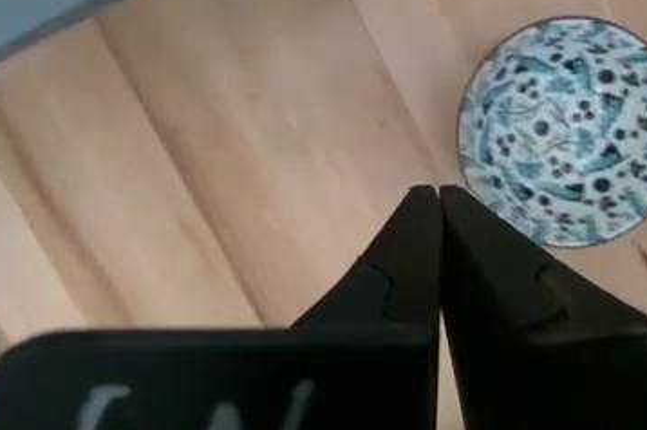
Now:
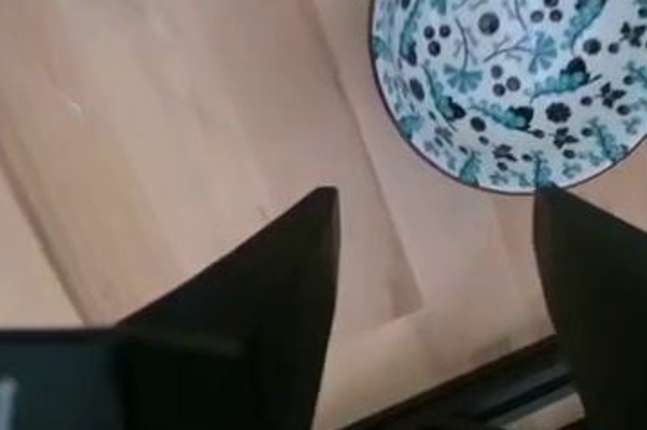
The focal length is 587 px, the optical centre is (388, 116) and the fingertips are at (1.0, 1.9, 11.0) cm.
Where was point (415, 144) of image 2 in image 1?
[502, 218]
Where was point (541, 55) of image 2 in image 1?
[583, 144]
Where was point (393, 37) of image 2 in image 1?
[474, 150]
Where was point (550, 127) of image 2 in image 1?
[597, 196]
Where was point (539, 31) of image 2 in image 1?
[579, 128]
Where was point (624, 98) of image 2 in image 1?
[646, 170]
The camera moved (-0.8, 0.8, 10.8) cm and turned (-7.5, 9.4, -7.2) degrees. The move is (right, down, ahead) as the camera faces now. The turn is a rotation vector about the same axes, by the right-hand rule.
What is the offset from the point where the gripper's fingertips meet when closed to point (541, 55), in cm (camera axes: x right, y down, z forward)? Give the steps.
Match in image 1: (583, 144)
Lens distortion: small
Corrected for the turn = (583, 144) rotated by (7.5, -9.4, 7.2) degrees = (481, 85)
Shift in x = 481 − 541 = -60 px
Pixels from centre = 481 − 388 = 93 px
Depth = (focal length × move right − pixels from centre × move ahead) / shift = (587 × (-0.8) − 93 × 10.8) / (-60) = (-469.6 − 1004.4) / (-60) = -1474 / (-60) = 24.6 cm
Right of the camera = (x − centre x) × depth / focal length = (541 − 388) × 24.6 / 587 = 6.4 cm
Down from the camera = (y − centre y) × depth / focal length = (55 − 116) × 24.6 / 587 = -2.6 cm
Offset = (right, down, depth) − fingertips = (6.4, -2.6, 24.6) − (1.0, 1.9, 11.0) = (5.4, -4.5, 13.6) cm
If I closed now, would that point be between the fingertips? no
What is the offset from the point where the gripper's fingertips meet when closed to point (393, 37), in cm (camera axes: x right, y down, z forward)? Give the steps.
Match in image 1: (474, 150)
Lens distortion: small
Corrected for the turn = (474, 150) rotated by (7.5, -9.4, 7.2) degrees = (377, 78)
Shift in y = 78 − 37 = 41 px
Pixels from centre = 78 − 116 = -38 px
Depth = (focal length × move down − pixels from centre × move ahead) / shift = (587 × 0.8 − (-38) × 10.8) / 41 = (469.6 − (-410.4)) / 41 = 880 / 41 = 21.5 cm
Right of the camera = (x − centre x) × depth / focal length = (393 − 388) × 21.5 / 587 = 0.2 cm
Down from the camera = (y − centre y) × depth / focal length = (37 − 116) × 21.5 / 587 = -2.9 cm
Offset = (right, down, depth) − fingertips = (0.2, -2.9, 21.5) − (1.0, 1.9, 11.0) = (-0.8, -4.8, 10.5) cm
If I closed now, would that point be between the fingertips? no
